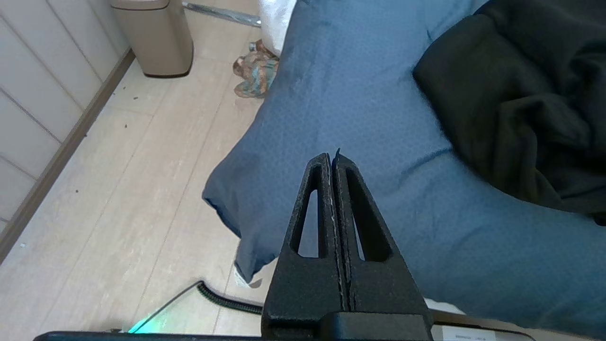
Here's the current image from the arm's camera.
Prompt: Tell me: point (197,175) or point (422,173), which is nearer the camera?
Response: point (422,173)

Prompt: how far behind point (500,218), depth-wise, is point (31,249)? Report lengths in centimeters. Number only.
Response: 75

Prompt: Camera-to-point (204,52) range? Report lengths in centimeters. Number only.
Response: 149

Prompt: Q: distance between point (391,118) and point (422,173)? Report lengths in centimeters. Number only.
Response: 8

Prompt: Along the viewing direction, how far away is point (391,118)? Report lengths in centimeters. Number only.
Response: 37

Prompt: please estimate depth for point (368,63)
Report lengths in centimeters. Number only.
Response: 40

